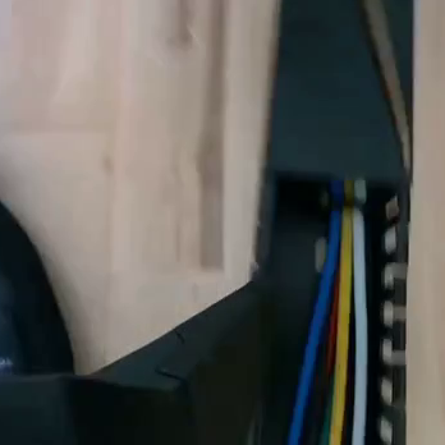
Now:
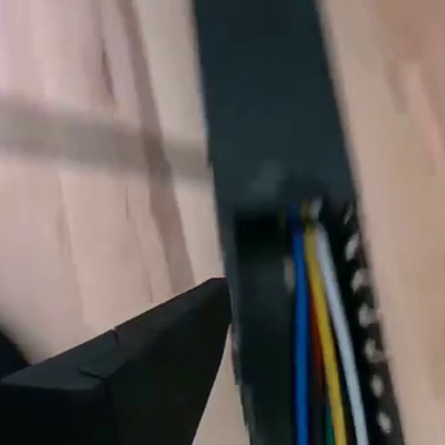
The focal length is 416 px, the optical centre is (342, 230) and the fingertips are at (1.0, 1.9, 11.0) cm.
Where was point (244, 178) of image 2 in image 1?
[296, 150]
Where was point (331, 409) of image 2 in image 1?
[333, 404]
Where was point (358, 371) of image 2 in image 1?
[369, 369]
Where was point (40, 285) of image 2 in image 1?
[77, 212]
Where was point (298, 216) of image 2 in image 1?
[341, 195]
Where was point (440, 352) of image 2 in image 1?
out of view
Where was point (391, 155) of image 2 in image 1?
out of view
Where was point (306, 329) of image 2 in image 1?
[325, 310]
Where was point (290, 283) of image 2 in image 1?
[320, 259]
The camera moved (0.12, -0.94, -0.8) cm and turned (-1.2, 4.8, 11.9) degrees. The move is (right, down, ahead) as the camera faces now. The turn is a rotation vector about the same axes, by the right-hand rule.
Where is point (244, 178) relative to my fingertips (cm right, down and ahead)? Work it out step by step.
Same point in image 1: (296, 150)
Lens distortion: small
With the camera's turn undone = (296, 150) rotated by (1.2, -4.8, -11.9) degrees = (243, 155)
Shift in y = 155 - 178 = -23 px
Pixels from centre = 155 - 230 = -75 px
Depth = (focal length * move down - pixels from centre * move ahead) / shift = (416 * (-0.94) - (-75) * (-0.8)) / (-23) = (-391.04 - 60) / (-23) = -451.04 / (-23) = 19.6 cm
Right of the camera = (x - centre x) * depth / focal length = (244 - 342) * 19.6 / 416 = -4.6 cm
Down from the camera = (y - centre y) * depth / focal length = (178 - 230) * 19.6 / 416 = -2.5 cm
Offset = (right, down, depth) - fingertips = (-4.6, -2.5, 19.6) - (1.0, 1.9, 11.0) = (-5.6, -4.4, 8.6) cm
Is that point where the fingertips would close? no
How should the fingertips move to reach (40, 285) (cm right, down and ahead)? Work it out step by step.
Same point in image 1: (77, 212)
Lens distortion: small
With the camera's turn undone = (77, 212) rotated by (1.2, -4.8, -11.9) degrees = (27, 264)
Shift in y = 264 - 285 = -21 px
Pixels from centre = 264 - 230 = 34 px
Depth = (focal length * move down - pixels from centre * move ahead) / shift = (416 * (-0.94) - 34 * (-0.8)) / (-21) = (-391.04 - (-27.2)) / (-21) = -363.84 / (-21) = 17.3 cm
Right of the camera = (x - centre x) * depth / focal length = (40 - 342) * 17.3 / 416 = -12.6 cm
Down from the camera = (y - centre y) * depth / focal length = (285 - 230) * 17.3 / 416 = 2.3 cm
Offset = (right, down, depth) - fingertips = (-12.6, 2.3, 17.3) - (1.0, 1.9, 11.0) = (-13.6, 0.4, 6.3) cm
Is that point where the fingertips would close? no
